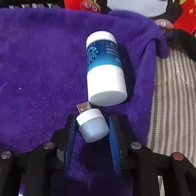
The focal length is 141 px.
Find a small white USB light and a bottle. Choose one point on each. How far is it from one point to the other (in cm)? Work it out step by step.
Small white USB light: pixel (92, 126), depth ≈ 10.3 cm
Bottle: pixel (104, 70), depth ≈ 12.1 cm
Offset in the image plane ≈ 4.5 cm
Depth offset = 12.1 - 10.3 = 1.8 cm
Total distance = √(offset in the image plane² + depth offset²) = √(4.5² + 1.8²) = 4.8 cm
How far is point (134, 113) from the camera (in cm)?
11.7
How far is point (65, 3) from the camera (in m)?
0.201
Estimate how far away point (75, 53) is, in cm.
17.5
